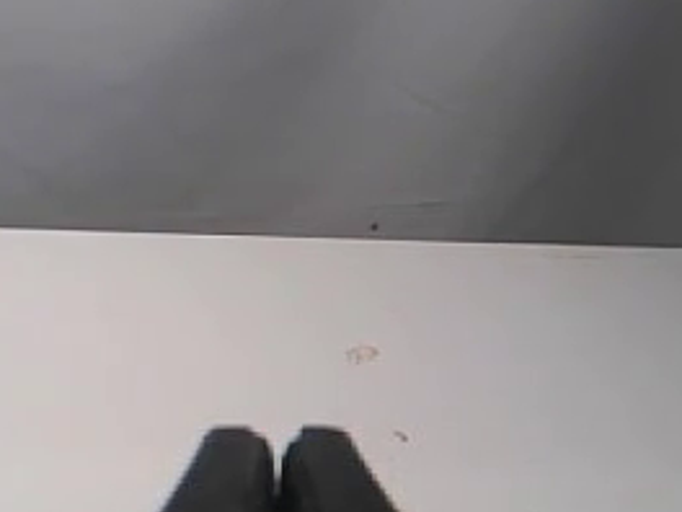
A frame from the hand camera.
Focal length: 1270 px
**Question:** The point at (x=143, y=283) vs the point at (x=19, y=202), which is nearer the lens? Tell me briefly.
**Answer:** The point at (x=143, y=283) is closest.

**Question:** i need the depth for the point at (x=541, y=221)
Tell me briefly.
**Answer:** It's 90.8 cm away.

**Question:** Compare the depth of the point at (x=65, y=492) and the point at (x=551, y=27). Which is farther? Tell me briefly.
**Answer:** My answer is the point at (x=551, y=27).

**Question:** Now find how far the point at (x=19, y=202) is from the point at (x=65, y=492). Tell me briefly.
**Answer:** roughly 44.9 cm

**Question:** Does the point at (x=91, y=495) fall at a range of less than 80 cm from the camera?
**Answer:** Yep.

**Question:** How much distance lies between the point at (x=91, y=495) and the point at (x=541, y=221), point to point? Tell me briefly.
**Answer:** The distance is about 50.5 cm.

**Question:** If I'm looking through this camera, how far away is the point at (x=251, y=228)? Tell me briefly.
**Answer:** It's about 90.4 cm away.

